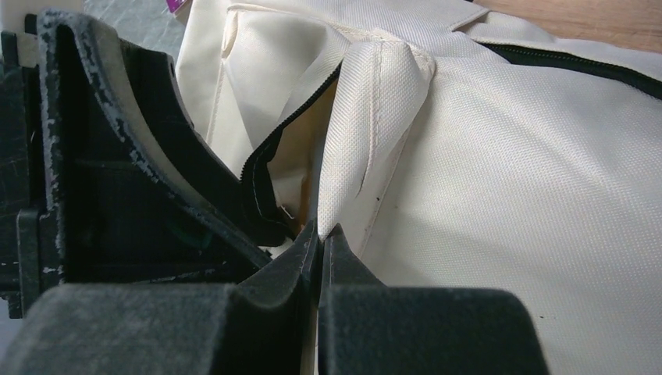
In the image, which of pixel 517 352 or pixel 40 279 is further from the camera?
pixel 40 279

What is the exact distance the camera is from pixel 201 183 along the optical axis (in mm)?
170

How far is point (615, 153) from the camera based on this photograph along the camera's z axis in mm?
173

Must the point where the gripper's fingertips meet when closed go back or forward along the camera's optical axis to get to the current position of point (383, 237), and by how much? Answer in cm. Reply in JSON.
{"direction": "forward", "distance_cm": 6.8}

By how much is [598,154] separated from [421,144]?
9.1 cm

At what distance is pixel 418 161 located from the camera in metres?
0.210

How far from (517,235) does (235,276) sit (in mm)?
149

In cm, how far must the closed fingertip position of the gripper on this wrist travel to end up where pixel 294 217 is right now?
7.2

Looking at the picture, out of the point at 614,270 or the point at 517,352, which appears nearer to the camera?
the point at 517,352

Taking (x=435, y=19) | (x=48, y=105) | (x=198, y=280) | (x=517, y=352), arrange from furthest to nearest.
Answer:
(x=435, y=19), (x=198, y=280), (x=48, y=105), (x=517, y=352)

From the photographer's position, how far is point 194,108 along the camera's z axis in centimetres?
29.9

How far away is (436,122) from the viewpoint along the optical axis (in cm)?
20.6

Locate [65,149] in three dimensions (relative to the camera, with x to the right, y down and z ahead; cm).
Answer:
(-7.8, -1.0, 9.7)

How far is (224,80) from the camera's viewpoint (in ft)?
0.946

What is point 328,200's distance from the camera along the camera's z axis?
13.9 centimetres

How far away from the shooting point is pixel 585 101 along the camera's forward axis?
187 mm

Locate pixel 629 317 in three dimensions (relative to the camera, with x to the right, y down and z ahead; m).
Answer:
(0.149, 0.067, 0.170)

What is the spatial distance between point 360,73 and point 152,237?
0.346 ft

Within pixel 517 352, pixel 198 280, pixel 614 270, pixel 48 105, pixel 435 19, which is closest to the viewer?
pixel 517 352

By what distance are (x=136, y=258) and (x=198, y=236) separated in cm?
2.1

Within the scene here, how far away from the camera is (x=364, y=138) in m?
0.149

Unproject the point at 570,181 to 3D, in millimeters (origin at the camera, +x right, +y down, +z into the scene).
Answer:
(121, -2, 174)

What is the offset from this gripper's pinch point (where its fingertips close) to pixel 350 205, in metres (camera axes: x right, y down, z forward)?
(0.012, -0.010, 0.003)

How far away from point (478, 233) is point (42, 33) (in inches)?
7.87

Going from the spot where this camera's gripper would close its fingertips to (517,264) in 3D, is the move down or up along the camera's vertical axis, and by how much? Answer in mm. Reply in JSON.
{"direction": "down", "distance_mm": 25}

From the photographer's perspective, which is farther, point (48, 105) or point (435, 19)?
point (435, 19)

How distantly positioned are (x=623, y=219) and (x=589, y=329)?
2.40 inches
